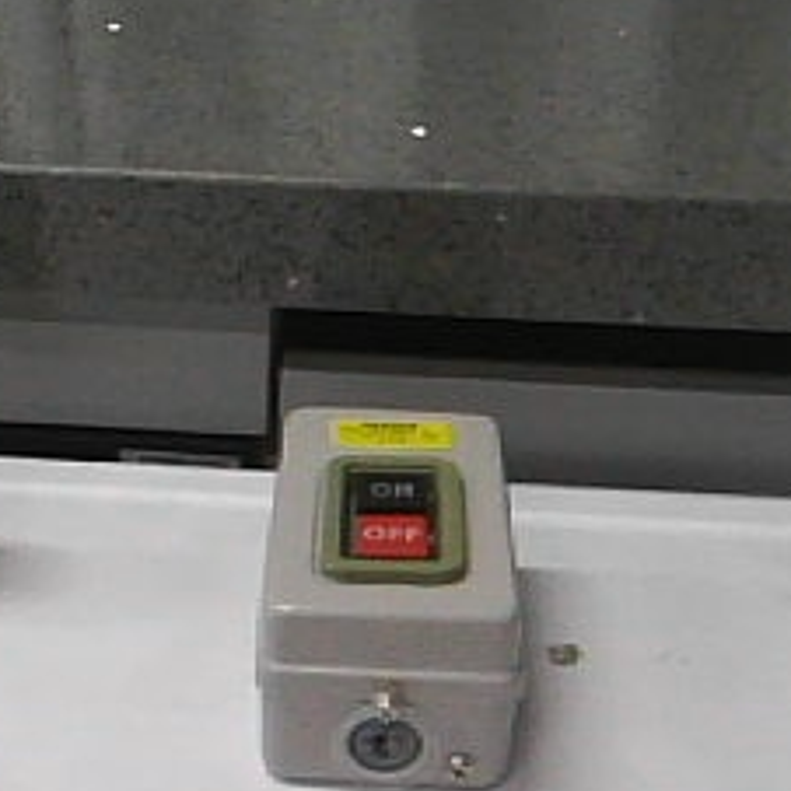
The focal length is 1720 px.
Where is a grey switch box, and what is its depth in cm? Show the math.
Location: (386, 607)
Opposite edges: (264, 598), (516, 598)
Size in the image = 516 - 264 = 252 px
Actual size ≈ 5.5 cm
Distance = focal length · actual size / size in the image = 1720 · 5.5 / 252 = 37.5 cm
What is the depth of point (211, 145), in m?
0.51
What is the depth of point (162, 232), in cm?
48.9
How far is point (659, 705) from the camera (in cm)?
42.5
